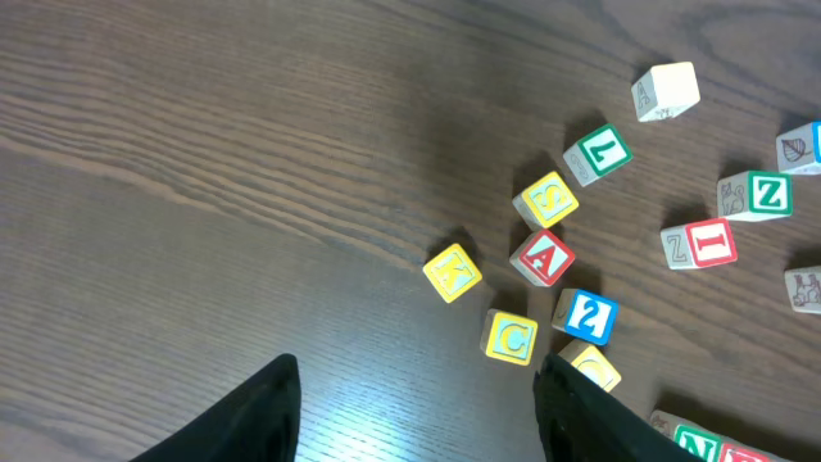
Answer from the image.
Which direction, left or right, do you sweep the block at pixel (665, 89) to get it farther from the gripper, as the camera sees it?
Right.

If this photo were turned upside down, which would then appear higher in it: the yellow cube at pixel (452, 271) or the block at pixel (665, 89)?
The yellow cube.

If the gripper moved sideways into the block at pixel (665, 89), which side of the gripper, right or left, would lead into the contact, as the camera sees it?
Right.

